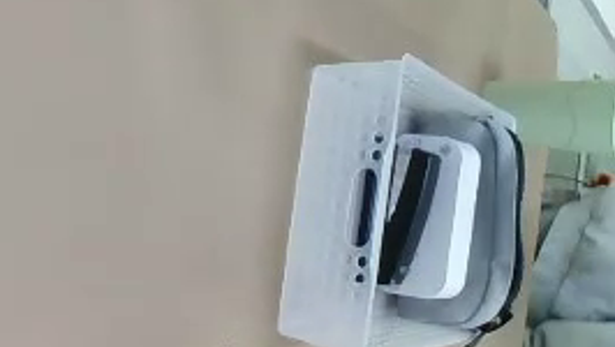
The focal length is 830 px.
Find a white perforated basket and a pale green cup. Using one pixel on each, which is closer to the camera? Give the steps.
White perforated basket: at (364, 105), depth ~ 57.4 cm
Pale green cup: at (579, 116), depth ~ 88.5 cm
Comparison: 57.4 < 88.5
Answer: white perforated basket
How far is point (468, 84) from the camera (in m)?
0.899
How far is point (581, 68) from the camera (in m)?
1.706
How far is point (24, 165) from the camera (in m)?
0.355
